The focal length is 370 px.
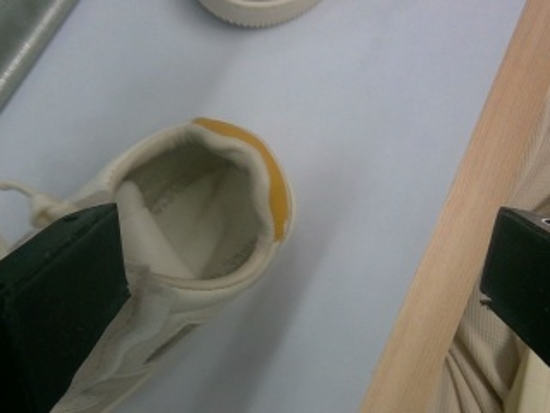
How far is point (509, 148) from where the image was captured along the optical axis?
0.23 m

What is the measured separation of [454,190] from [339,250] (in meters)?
0.09

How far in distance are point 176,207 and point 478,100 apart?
0.17 metres

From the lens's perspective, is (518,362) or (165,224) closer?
(165,224)

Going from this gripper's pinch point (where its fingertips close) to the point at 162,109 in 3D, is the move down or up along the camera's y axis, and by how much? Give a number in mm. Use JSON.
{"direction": "up", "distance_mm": 56}

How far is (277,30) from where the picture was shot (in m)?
0.20

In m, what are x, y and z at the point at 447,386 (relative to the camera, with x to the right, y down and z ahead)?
(0.111, 0.115, 0.239)

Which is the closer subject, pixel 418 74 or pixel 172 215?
pixel 172 215

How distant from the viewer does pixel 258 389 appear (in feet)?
0.55

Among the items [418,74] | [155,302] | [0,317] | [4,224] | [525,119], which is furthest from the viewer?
[525,119]

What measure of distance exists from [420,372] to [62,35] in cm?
25.6

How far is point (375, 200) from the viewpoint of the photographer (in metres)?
0.19

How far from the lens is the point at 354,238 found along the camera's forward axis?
0.605 feet

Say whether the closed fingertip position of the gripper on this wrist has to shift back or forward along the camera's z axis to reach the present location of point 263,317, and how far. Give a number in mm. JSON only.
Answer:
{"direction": "forward", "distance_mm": 60}

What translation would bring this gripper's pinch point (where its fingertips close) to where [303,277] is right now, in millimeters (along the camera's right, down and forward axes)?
(6, 26, 65)

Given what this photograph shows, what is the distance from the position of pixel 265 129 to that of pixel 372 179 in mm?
60

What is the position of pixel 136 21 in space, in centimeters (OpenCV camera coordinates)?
(-7.3, -9.7, 19.3)

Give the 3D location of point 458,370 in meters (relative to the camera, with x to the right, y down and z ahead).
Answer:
(0.118, 0.106, 0.242)

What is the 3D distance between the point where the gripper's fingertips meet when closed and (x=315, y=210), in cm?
7.2

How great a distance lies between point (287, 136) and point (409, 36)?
9.2 cm

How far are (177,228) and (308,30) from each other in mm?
126

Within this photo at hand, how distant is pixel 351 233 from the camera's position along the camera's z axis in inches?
7.26

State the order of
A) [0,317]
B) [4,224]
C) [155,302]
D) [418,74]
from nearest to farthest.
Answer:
[0,317]
[155,302]
[4,224]
[418,74]

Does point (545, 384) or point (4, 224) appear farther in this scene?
point (545, 384)

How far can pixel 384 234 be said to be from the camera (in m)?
0.19

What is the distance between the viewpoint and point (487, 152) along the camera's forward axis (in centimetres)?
22.4

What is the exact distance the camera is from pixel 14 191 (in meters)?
0.17
